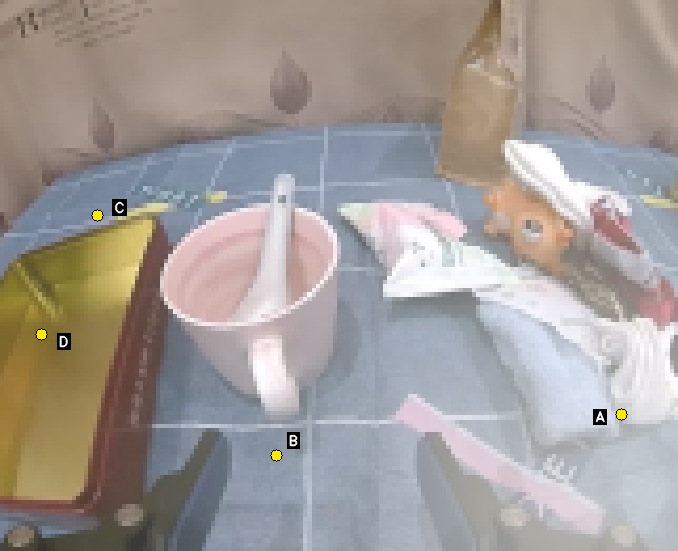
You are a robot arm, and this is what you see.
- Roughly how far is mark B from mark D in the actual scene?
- approximately 25 cm
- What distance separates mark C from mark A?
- approximately 53 cm
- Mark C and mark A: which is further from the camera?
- mark C
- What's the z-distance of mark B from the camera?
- approximately 19 cm
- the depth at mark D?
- approximately 27 cm
